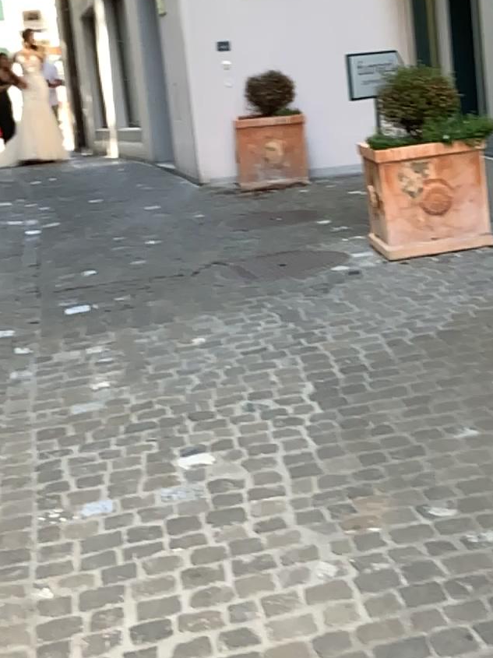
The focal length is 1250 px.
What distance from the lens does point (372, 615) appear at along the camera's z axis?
2746 mm

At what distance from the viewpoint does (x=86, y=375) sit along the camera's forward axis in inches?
192

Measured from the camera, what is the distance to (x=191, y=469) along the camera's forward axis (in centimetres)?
377

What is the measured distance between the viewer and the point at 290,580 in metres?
2.97

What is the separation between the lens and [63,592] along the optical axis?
10.0 ft

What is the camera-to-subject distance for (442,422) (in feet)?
12.7
